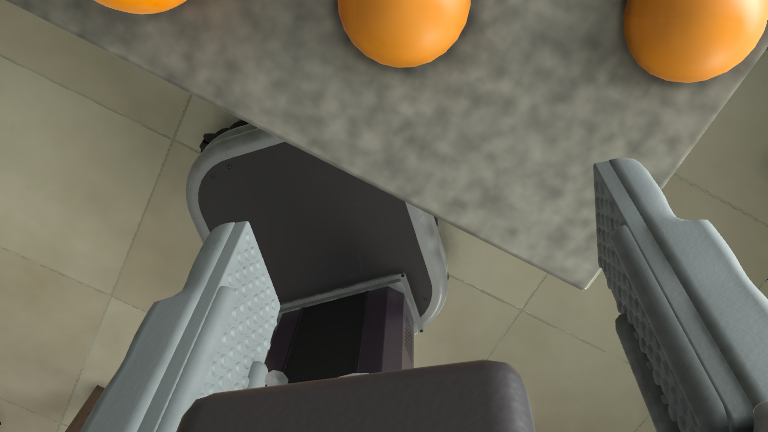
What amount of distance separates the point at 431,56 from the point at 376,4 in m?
0.040

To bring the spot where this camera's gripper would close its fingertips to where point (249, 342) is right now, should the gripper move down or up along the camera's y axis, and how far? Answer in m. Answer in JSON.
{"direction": "down", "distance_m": 0.023}

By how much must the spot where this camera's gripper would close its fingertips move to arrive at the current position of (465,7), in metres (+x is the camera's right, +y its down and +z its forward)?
(0.030, -0.108, 0.150)

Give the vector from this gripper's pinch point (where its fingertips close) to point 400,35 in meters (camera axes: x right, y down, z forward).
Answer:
(-0.002, -0.092, 0.142)

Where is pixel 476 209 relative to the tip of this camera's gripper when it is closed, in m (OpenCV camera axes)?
(0.043, -0.010, 0.205)

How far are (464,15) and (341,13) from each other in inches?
2.39

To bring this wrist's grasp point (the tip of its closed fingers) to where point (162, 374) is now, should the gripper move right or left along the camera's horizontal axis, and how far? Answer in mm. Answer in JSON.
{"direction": "left", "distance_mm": 49}

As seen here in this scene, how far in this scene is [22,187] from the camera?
4.466 ft

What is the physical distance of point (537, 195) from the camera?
0.358 m

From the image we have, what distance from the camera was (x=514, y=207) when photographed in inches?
14.22

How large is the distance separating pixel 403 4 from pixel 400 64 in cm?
3.5

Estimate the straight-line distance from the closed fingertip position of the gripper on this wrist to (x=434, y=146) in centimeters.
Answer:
19.8

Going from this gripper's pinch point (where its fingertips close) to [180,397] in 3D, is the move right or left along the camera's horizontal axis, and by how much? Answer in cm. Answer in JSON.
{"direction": "left", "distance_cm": 4.5}

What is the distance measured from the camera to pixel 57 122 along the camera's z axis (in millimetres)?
1302

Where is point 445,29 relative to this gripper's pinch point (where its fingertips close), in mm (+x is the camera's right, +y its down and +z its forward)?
(20, -96, 146)

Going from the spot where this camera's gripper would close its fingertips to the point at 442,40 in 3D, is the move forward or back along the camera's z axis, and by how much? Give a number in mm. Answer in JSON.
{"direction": "forward", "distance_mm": 151}

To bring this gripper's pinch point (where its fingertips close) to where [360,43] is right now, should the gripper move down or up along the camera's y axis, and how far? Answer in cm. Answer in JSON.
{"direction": "up", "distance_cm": 9.2}

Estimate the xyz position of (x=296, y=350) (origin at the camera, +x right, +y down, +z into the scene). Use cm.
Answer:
(-14.0, 21.5, 100.9)

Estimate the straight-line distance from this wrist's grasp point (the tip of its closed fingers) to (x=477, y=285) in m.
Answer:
1.271

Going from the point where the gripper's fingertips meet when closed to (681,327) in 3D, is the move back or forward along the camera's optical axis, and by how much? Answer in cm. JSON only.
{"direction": "back", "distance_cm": 6.2}
